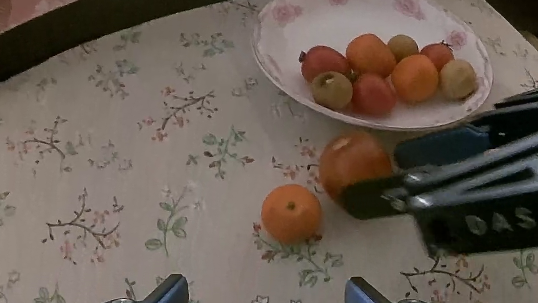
### Tell me if the orange at <291, 209> would slide into a 72 mm opening without touching the sides.
yep

### depth check: the tan round fruit at <458, 80> vs the orange at <291, 209>, which is farther
tan round fruit

### Is the pale floral cloth at <126, 163> or the white flowered plate the nearer one?
pale floral cloth

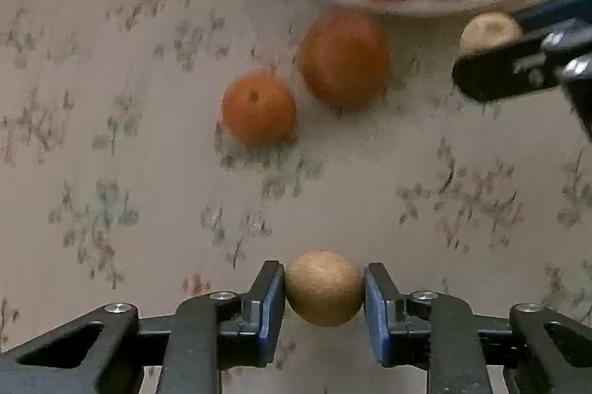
### Tell me if the bigger brownish-orange fruit at <344, 53> would slide into a 70 mm opening without touching the sides.
yep

### depth check: the small tan round fruit at <322, 282> vs the pale floral cloth at <51, 166>, which is farther
pale floral cloth

